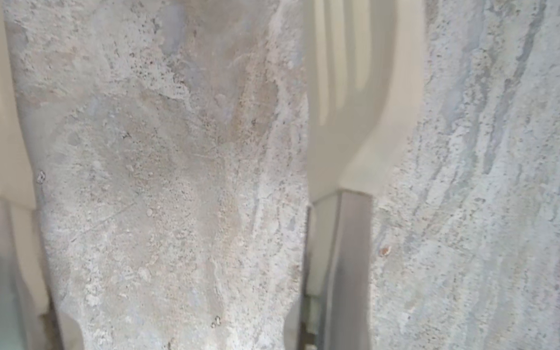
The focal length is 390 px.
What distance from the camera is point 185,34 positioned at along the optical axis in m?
0.160

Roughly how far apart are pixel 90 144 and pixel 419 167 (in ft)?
0.496

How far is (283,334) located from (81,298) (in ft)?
0.300

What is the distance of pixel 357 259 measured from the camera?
76 millimetres

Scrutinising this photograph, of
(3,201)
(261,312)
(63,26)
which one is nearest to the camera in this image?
(3,201)

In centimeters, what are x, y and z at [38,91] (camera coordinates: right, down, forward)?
(-9.6, -3.1, 13.9)

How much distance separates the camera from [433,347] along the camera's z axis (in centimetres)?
21.5

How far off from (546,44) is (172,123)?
18.6 cm

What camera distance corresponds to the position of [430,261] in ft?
0.693

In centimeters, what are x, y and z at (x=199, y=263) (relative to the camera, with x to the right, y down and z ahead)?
(-3.6, 3.6, 16.9)

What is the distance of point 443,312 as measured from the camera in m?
0.216

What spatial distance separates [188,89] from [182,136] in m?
0.019

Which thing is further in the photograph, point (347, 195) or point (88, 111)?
point (88, 111)

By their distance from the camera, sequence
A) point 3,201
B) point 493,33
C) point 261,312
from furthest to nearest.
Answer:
point 493,33
point 261,312
point 3,201

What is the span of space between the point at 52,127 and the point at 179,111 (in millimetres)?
52

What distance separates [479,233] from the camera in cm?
22.0

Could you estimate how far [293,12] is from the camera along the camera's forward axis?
0.177 m

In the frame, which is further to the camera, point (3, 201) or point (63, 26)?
point (63, 26)

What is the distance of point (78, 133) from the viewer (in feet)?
0.479

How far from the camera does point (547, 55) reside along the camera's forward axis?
227 millimetres

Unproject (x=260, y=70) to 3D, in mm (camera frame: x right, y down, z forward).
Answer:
(-10, -42, 173)

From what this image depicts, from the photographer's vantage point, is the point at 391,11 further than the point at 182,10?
No

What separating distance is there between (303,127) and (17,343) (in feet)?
0.472
